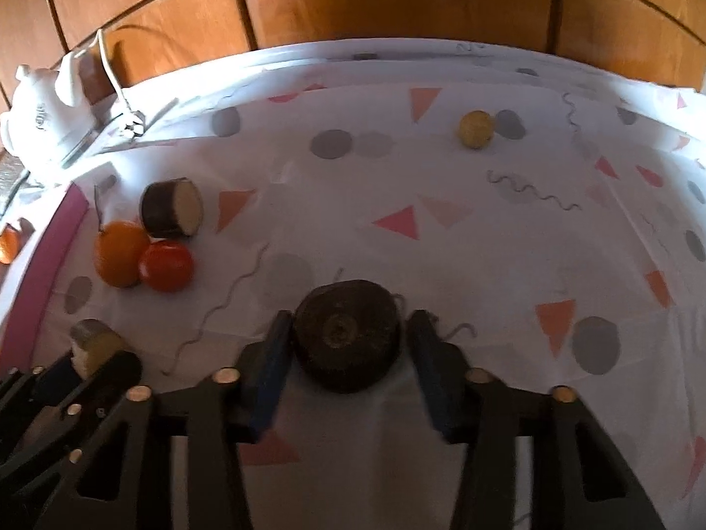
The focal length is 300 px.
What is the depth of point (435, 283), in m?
0.136
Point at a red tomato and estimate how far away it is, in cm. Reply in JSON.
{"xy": [166, 260], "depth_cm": 13.4}
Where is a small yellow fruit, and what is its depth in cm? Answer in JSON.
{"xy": [476, 127], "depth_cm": 18.5}
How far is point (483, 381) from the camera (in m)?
0.073
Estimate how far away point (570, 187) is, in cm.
16.5
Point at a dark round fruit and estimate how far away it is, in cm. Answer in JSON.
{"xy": [345, 329], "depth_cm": 10.7}
